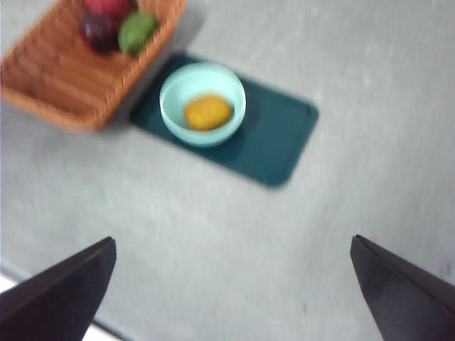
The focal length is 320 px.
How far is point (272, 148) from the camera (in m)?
0.48
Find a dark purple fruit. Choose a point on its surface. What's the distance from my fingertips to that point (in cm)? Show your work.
Where the fingertips would meet: at (235, 246), depth ≈ 12.3 cm
Dark purple fruit: at (98, 28), depth ≈ 48.8 cm
Forward = object depth - fingertip depth = 48.8 - 12.3 = 36.5 cm
Right of the fingertips ≈ -20.5 cm
Down from the fingertips ≈ -24.4 cm
Straight-line distance = sqrt(forward^2 + right^2 + down^2) = sqrt(36.5^2 + (-20.5)^2 + (-24.4)^2) = 48.5 cm
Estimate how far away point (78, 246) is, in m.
0.43
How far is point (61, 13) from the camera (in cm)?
51.2
